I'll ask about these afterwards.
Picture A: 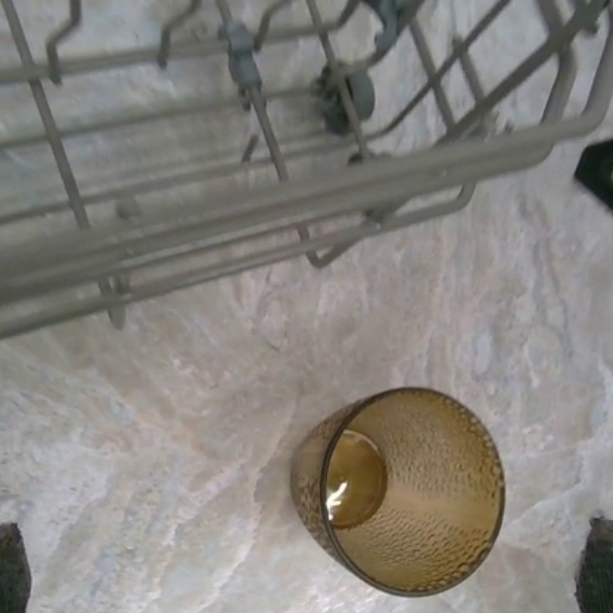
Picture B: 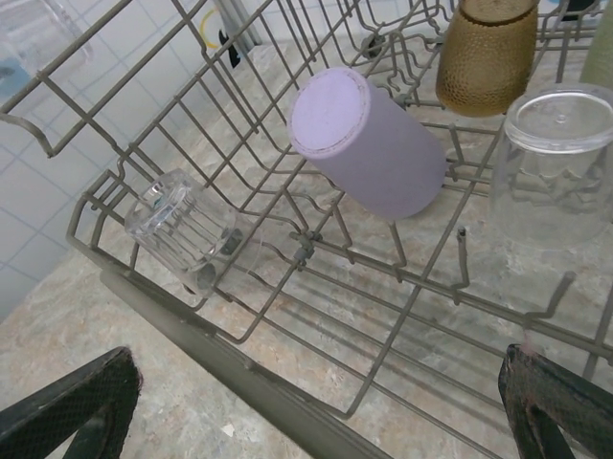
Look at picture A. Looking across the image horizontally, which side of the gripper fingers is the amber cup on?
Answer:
right
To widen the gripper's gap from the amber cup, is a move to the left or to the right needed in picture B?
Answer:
left
